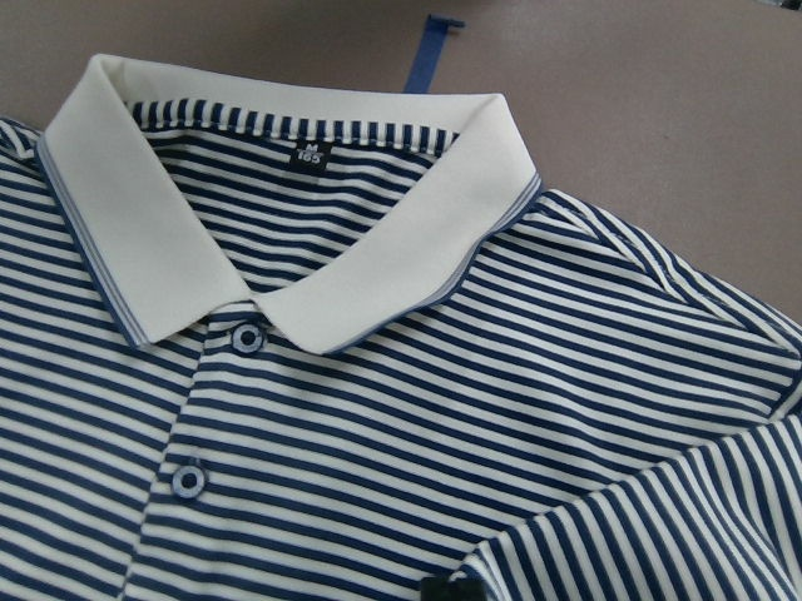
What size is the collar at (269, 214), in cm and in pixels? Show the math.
Real span ≈ 16.2 cm
Endpoints: (54, 193), (486, 236)
Span in the image = sqrt((486 - 54)^2 + (236 - 193)^2) = 434 px
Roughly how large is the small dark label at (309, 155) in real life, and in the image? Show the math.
Real span ≈ 1.4 cm
Endpoints: (291, 152), (327, 159)
Span in the image = sqrt((327 - 291)^2 + (159 - 152)^2) = 37 px
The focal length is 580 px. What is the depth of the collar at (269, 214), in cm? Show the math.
Depth = focal length * real span / span in the image = 580 * 16.2 / 434 = 21.6 cm
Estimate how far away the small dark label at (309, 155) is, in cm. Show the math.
Depth = focal length * real span / span in the image = 580 * 1.4 / 37 = 21.9 cm
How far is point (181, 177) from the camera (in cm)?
22.6
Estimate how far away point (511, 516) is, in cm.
19.0
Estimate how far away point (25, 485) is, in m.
0.184
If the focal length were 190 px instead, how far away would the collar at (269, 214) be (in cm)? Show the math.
Depth = focal length * real span / span in the image = 190 * 16.2 / 434 = 7.1 cm
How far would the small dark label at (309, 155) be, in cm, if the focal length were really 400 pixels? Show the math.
Depth = focal length * real span / span in the image = 400 * 1.4 / 37 = 15.1 cm
